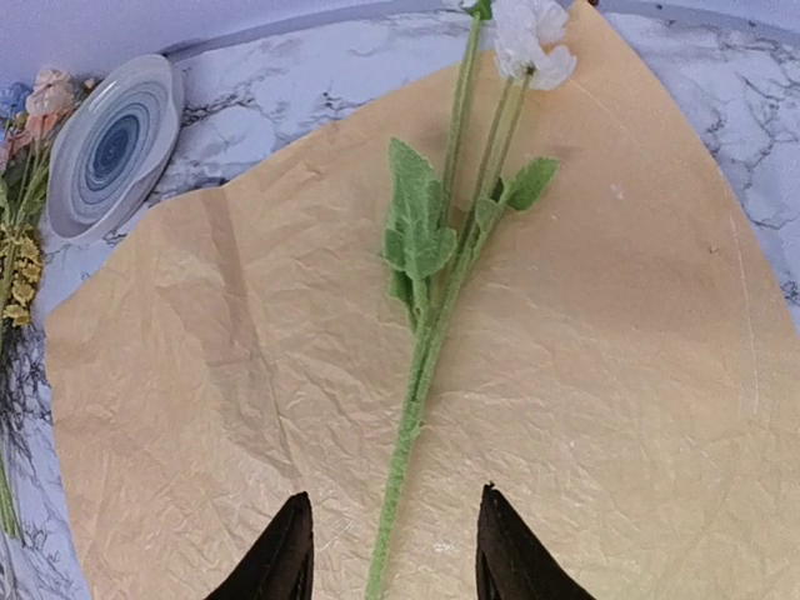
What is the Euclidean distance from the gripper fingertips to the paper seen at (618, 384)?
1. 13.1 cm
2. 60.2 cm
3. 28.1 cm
1

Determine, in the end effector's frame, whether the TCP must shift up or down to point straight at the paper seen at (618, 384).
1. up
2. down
2

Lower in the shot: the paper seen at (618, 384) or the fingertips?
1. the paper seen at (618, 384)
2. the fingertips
2

